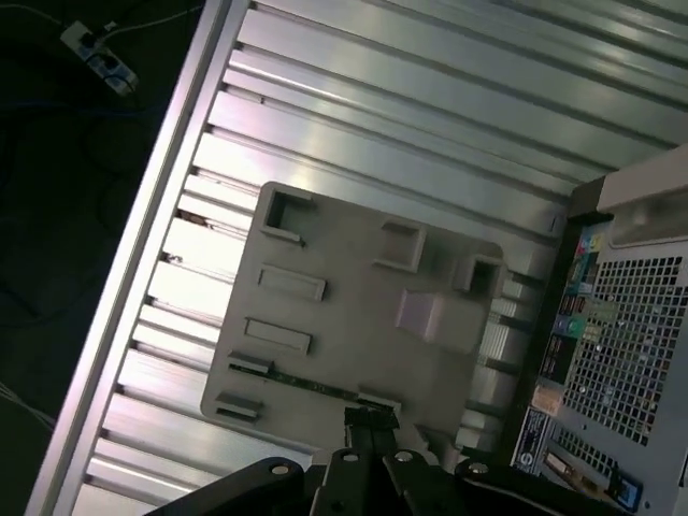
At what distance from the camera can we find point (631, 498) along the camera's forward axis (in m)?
0.226

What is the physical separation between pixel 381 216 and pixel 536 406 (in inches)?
7.87

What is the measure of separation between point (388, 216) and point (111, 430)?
0.978 ft

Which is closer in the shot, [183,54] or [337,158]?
[337,158]

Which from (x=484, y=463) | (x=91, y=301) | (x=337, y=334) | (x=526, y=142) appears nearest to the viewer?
(x=484, y=463)

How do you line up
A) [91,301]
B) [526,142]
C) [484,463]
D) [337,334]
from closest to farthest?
[484,463] < [337,334] < [526,142] < [91,301]

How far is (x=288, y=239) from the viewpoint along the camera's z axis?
12.98 inches

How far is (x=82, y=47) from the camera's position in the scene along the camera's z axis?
1.148m

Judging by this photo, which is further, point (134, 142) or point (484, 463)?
point (134, 142)

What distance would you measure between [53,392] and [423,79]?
1255 mm

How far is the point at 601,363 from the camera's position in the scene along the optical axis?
28.4 centimetres

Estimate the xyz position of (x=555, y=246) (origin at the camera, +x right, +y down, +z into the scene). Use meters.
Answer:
(0.189, -0.016, 0.376)

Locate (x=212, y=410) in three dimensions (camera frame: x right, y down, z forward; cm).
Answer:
(-10.2, 11.5, 33.3)

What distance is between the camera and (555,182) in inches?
14.88

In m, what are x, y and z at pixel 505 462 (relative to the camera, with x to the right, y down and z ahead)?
(0.136, 0.165, 0.352)

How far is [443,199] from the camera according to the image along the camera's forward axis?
1.231ft

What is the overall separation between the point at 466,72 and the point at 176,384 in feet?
1.229

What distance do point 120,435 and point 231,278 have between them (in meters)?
0.165

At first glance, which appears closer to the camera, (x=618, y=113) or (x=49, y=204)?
(x=618, y=113)

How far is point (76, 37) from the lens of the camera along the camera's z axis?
1.151m

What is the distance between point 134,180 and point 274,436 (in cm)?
102.7

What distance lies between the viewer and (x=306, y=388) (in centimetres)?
35.1

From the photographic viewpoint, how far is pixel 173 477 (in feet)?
1.182
